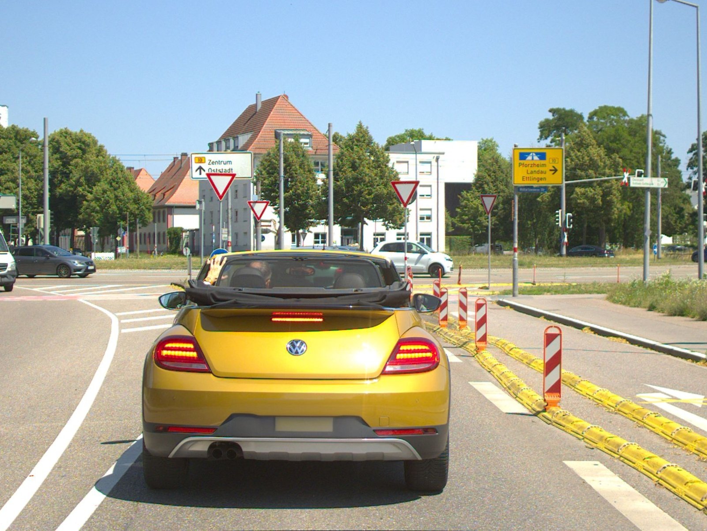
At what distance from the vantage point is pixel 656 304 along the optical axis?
3336 centimetres

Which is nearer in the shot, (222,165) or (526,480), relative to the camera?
(526,480)

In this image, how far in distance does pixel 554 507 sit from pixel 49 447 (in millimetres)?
4186

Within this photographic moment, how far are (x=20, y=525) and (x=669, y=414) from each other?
6.21 m

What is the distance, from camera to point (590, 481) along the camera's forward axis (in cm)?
956

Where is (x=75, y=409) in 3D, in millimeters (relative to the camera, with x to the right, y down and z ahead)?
(-2524, 1297, 13736)

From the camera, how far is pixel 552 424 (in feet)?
42.1

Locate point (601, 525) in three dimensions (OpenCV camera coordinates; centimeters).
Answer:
(133, 138, 814)

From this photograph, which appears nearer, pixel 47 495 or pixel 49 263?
pixel 47 495

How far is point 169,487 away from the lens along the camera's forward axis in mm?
8513

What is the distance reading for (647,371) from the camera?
18.3 metres

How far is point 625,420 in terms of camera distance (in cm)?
1313

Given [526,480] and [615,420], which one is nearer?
[526,480]

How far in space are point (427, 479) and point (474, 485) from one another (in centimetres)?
107

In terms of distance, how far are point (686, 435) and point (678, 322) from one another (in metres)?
16.4

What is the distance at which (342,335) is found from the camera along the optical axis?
27.3 ft

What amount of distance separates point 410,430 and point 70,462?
321 centimetres

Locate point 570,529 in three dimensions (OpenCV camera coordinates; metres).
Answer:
(1.15, 1.39, 8.05)

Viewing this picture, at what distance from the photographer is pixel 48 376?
56.4ft

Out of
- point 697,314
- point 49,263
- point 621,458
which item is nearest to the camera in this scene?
point 621,458

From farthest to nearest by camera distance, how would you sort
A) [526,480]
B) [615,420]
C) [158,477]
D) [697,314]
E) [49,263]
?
1. [49,263]
2. [697,314]
3. [615,420]
4. [526,480]
5. [158,477]

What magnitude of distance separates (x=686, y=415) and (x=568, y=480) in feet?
13.8

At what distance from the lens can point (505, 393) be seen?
15343mm
